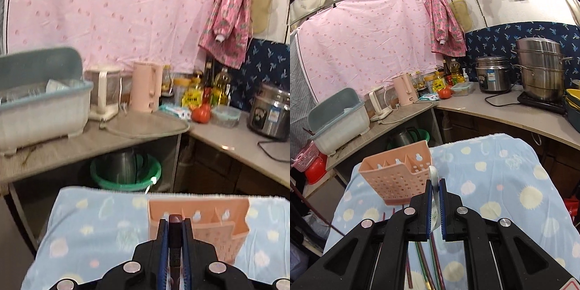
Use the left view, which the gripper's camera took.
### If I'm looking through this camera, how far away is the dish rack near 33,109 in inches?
23.9

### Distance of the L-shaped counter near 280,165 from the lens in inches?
29.0

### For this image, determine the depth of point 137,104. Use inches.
41.8

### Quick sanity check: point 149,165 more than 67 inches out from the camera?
No.

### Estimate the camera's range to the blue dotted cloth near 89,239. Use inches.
17.0

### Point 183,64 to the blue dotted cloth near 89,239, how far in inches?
47.2

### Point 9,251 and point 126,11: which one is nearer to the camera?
point 9,251

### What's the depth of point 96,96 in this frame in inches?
35.0

